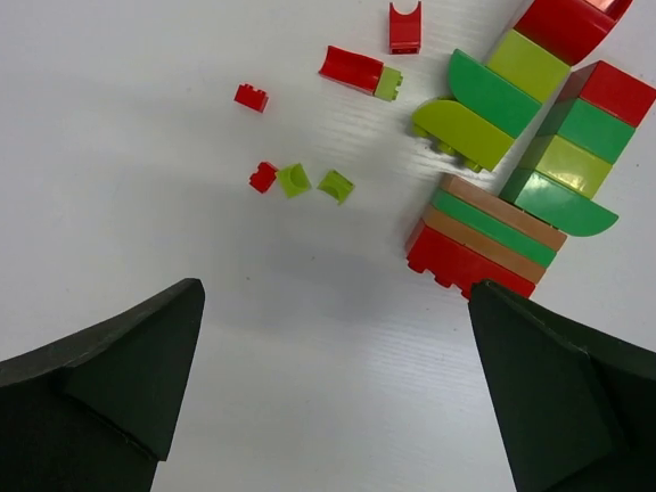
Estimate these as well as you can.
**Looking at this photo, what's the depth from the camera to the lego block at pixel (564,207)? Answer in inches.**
Maybe 8.4 inches.

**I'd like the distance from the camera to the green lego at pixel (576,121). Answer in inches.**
It's about 8.2 inches away.

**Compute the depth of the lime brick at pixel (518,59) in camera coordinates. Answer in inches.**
Depth: 7.8 inches.

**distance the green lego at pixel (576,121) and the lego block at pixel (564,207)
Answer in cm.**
I'd say 4.1 centimeters.

